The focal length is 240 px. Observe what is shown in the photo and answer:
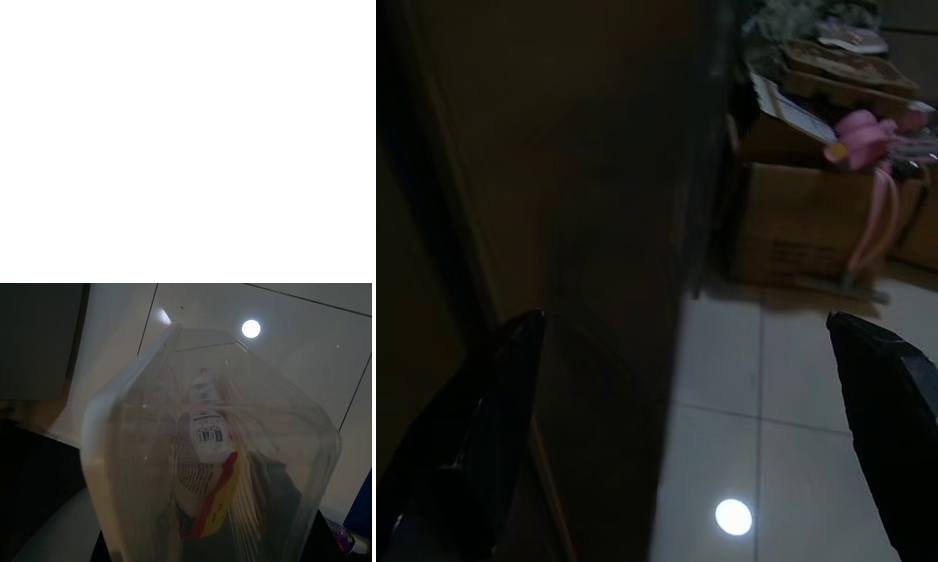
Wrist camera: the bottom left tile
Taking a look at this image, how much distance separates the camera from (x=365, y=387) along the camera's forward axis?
54.3 cm

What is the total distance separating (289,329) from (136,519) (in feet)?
2.009

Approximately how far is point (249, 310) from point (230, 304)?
51mm

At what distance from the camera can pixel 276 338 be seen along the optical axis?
56.8 cm

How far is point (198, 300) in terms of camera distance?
608 mm

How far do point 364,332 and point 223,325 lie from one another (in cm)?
32.7

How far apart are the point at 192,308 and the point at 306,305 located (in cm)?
27.8

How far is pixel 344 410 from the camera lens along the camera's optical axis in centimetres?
54.2

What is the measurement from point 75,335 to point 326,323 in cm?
66.0

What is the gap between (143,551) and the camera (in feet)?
0.210

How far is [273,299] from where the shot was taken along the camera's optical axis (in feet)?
1.883

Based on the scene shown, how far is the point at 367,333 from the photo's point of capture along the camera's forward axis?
54.4 centimetres

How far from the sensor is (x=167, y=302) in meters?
0.618

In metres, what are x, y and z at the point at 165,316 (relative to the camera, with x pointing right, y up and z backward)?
(-0.053, 0.275, -0.616)

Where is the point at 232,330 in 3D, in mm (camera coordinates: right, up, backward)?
(117, 225, -587)

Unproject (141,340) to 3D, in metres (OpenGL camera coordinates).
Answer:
(-0.120, 0.214, -0.627)

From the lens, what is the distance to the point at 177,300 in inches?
24.18

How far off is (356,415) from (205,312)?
44.1 centimetres
